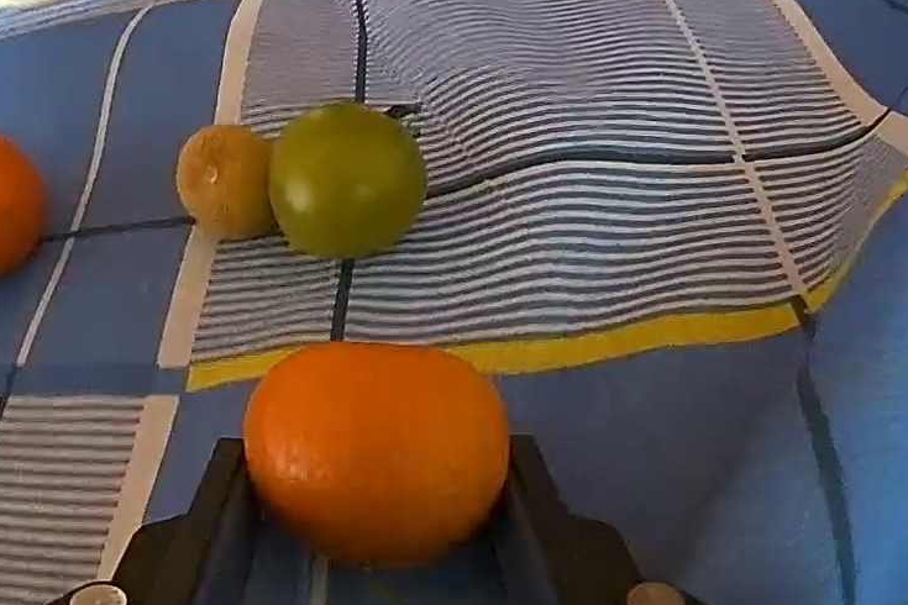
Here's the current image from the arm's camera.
Does the green fruit seen at 344,182 surpass 60 millimetres in width? Reply YES or NO.
Answer:
NO
What distance separates the yellowish fruit seen at 227,159 from the green fruit seen at 344,182? Report lengths in mm. Reply in plain English.
Answer:
~32 millimetres
How far is the green fruit seen at 344,182 from me, looking through this camera? Report lengths in mm. Reply in plain English.
Answer:
Roughly 152 millimetres from the viewpoint.
Can you tell how far the yellowish fruit seen at 227,159 is from the camera? Report lengths in mm. Reply in plain English.
Answer:
168 millimetres, roughly.
